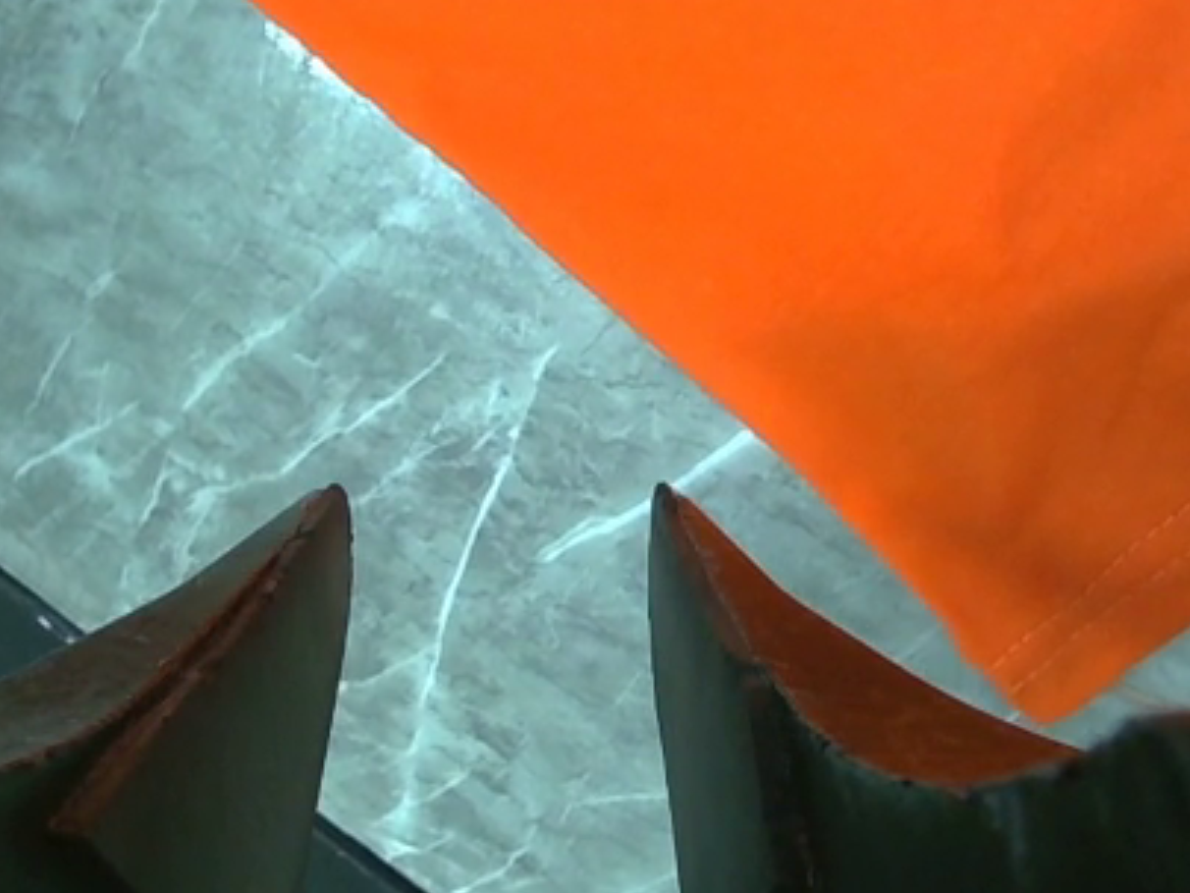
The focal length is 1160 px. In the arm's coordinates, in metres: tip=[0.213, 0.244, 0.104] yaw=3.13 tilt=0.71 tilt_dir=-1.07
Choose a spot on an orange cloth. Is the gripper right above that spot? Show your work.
Orange cloth: pixel (961, 42)
Going straight down, the gripper lands at: (695, 355)
Offset right in the image ~ 0.045 m
Offset up in the image ~ 0.060 m
Image right, in the arm's axes = (cos(yaw), sin(yaw)) = (cos(3.13), sin(3.13)) = (-1.000, 0.012)
Image up, in the arm's axes = (-sin(yaw), cos(yaw)) = (-0.012, -1.000)
Move = offset right * image right + offset up * image up = 0.045 * (-1.000, 0.012) + 0.060 * (-0.012, -1.000) = (-0.046, -0.059) m
Target = tip + move = (0.213, 0.244) + (-0.046, -0.059) = (0.167, 0.185) m
Distance to move = sqrt((-0.046)**2 + (-0.059)**2) = 0.075 m
Lined up (within 0.02 m)? 0.075 >= 0.02, so no
